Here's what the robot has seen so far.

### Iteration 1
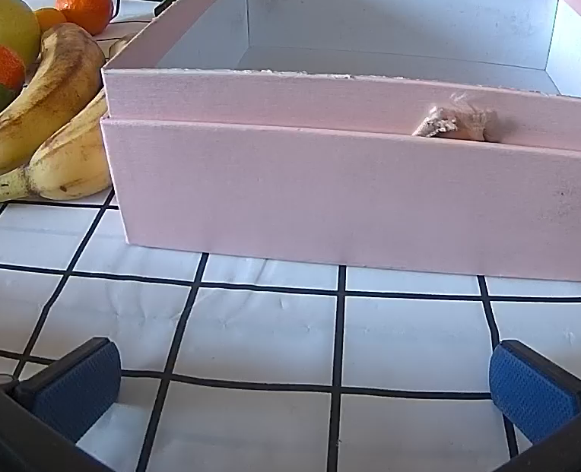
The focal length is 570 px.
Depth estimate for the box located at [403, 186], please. Approximately 0.171m

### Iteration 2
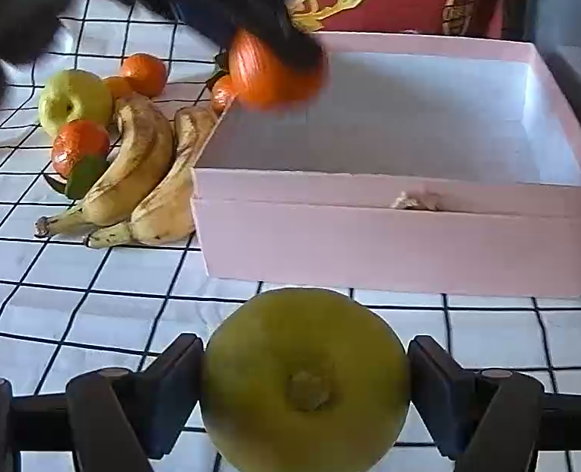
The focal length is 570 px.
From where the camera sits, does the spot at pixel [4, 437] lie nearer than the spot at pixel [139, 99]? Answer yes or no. Yes

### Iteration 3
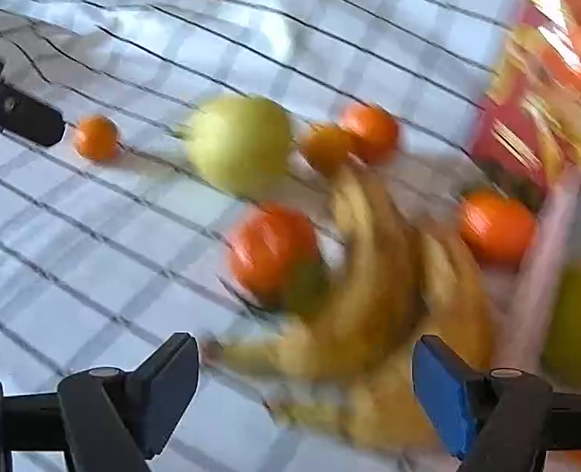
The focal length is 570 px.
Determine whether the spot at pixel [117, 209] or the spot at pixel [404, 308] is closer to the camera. The spot at pixel [404, 308]
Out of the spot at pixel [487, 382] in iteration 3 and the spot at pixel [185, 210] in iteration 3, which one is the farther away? The spot at pixel [185, 210] in iteration 3
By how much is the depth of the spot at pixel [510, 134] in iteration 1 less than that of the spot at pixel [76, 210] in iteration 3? 0.153m
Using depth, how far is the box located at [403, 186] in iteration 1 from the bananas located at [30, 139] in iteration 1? Approximately 0.160m
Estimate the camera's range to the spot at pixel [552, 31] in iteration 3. Approximately 0.318m
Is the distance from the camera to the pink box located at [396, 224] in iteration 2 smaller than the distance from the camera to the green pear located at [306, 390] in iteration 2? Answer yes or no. No
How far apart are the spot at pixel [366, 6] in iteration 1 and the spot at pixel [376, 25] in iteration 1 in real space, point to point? Approximately 0.013m
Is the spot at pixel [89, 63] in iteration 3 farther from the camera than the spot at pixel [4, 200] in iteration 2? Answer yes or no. Yes
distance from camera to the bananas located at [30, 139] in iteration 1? Approximately 0.227m
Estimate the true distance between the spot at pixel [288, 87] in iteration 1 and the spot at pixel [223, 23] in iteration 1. Approximately 0.132m
